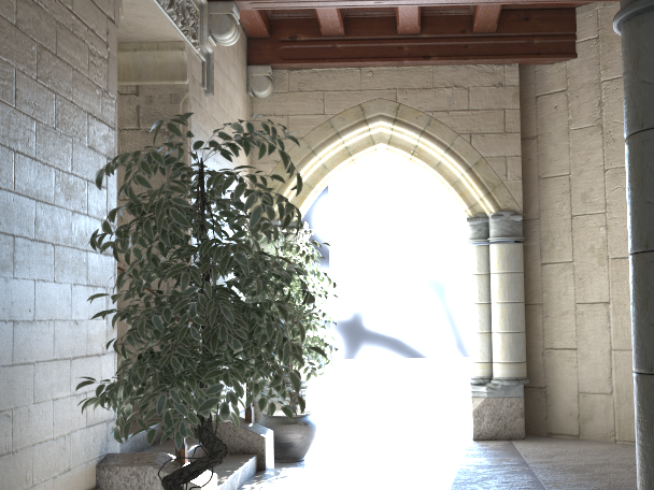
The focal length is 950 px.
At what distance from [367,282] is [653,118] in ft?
24.8

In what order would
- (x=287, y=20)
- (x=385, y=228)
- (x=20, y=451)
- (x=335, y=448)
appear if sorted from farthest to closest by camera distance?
(x=385, y=228) > (x=287, y=20) > (x=335, y=448) > (x=20, y=451)

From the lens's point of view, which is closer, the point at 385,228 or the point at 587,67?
the point at 587,67

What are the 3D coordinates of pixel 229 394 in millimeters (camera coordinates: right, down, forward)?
(-287, 447, 2869)

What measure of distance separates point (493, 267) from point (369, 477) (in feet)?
7.64

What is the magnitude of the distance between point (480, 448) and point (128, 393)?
419 cm

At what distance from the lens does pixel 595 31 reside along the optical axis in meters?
7.14

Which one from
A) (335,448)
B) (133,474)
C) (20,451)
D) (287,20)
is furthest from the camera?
(287,20)

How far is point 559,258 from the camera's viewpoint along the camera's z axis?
7.31 meters

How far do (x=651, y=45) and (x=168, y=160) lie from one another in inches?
70.1

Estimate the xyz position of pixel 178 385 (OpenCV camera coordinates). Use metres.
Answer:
(-0.44, 0.42, 2.89)

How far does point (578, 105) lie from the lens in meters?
7.24

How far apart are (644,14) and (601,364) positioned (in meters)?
5.55

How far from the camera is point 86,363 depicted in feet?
12.4

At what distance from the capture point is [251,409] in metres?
5.52

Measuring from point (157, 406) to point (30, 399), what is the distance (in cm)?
63

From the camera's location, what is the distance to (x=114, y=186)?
4162 mm

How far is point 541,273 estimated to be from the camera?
7438 mm

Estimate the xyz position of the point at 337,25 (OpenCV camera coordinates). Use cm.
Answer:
(8, -165, 718)

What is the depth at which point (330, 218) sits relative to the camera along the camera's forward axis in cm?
937

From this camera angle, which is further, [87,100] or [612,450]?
[612,450]

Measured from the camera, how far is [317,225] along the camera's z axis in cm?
937

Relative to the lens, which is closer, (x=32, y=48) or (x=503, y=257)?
(x=32, y=48)
